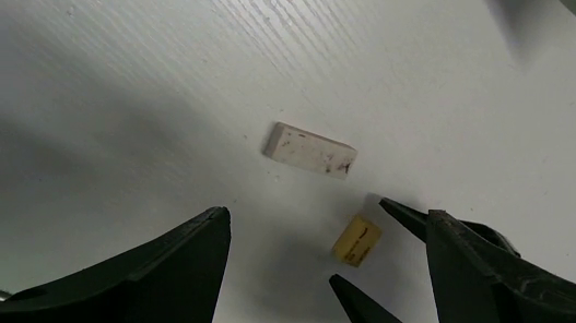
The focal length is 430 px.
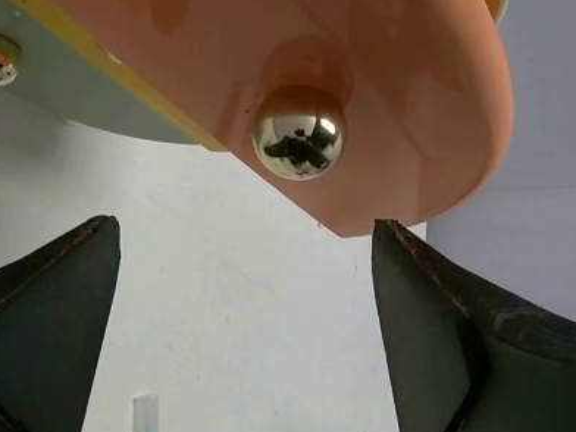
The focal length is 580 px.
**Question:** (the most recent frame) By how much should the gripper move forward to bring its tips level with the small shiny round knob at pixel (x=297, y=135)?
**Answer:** 0.008 metres from the fingertips.

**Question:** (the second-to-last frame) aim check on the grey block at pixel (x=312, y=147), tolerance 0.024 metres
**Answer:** No

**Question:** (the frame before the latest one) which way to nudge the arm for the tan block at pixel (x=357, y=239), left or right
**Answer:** Going by the photo, right.

